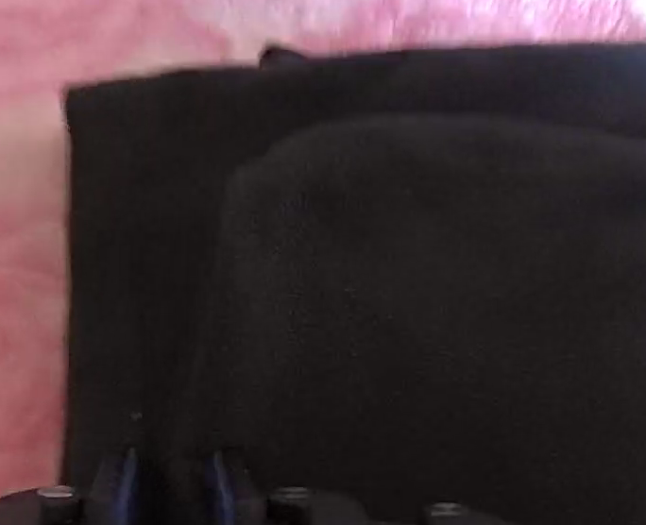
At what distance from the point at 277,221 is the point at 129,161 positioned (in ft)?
0.150

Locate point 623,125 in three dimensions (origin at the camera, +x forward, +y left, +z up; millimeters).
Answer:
(215, -101, 46)

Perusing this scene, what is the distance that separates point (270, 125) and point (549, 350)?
0.098 metres

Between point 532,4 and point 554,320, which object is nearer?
point 554,320

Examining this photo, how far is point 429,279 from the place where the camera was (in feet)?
0.598

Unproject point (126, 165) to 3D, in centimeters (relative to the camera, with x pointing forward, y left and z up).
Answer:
(18.9, 5.4, 2.7)

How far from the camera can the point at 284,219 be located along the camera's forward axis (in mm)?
182

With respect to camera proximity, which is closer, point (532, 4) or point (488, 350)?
point (488, 350)

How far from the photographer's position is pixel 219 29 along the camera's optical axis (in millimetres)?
235

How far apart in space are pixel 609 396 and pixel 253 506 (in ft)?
0.382

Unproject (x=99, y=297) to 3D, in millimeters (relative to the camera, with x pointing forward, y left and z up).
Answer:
(179, 59, -9)

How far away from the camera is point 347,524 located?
9.6cm

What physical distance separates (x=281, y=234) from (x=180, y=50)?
0.293 feet

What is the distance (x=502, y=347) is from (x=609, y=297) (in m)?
0.039

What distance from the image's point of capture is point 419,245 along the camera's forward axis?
0.186 metres

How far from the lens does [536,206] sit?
0.192m

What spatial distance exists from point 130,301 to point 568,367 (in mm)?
118

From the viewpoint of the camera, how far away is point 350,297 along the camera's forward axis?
0.582ft

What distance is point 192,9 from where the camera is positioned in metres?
0.235

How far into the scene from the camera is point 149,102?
0.194 meters
